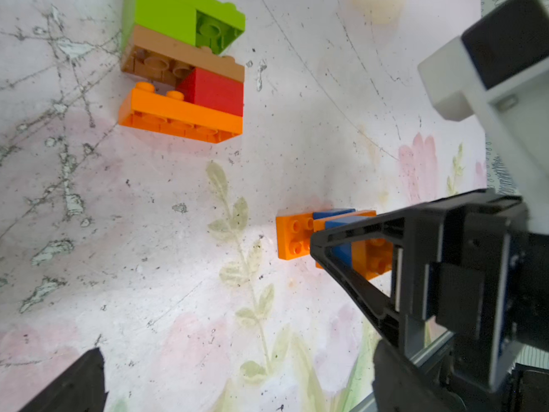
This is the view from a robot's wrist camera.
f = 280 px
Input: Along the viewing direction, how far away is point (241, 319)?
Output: 8in
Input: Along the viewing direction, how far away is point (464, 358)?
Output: 5in
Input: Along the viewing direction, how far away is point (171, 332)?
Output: 7in
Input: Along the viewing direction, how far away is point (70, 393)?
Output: 3in
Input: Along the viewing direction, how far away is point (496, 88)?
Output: 5in
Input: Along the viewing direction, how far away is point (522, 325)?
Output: 5in
